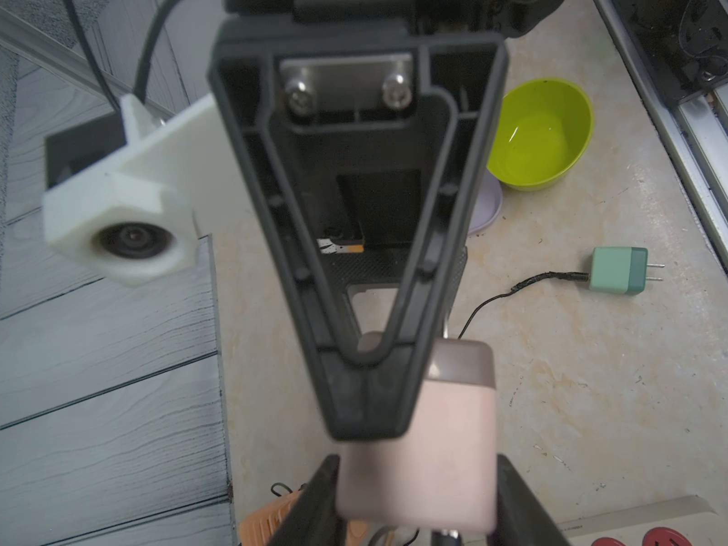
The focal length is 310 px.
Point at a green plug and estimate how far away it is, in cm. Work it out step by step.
Position in the image: (618, 274)
Opposite edges: (625, 293), (628, 247)
Size in pixels = √((628 − 625)² + (293 − 247)²) = 46 px
True size ≈ 4.2 cm
Depth = focal length × true size ÷ size in pixels = 310 × 4.2 ÷ 46 = 28.3 cm
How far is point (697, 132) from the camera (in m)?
0.305
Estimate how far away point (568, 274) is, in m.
0.326
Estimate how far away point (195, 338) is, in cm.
52.6
